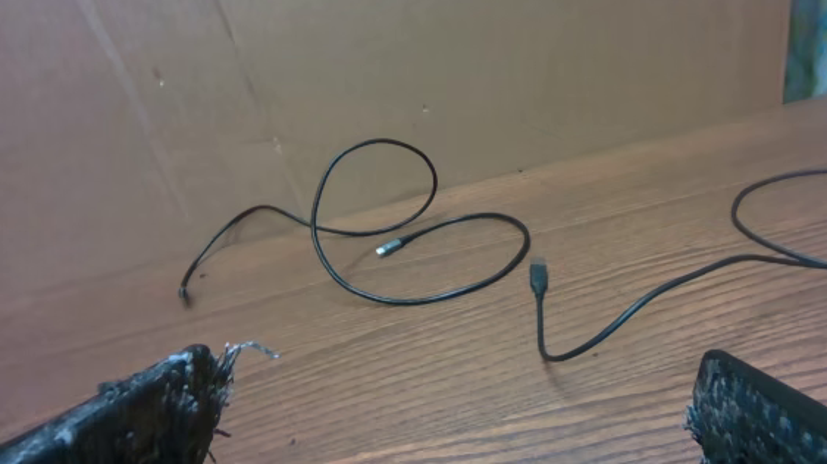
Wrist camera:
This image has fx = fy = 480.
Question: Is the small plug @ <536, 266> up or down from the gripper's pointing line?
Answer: down

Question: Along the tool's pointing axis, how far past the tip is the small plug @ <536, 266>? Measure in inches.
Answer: 11.6 in

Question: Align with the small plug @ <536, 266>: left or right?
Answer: right

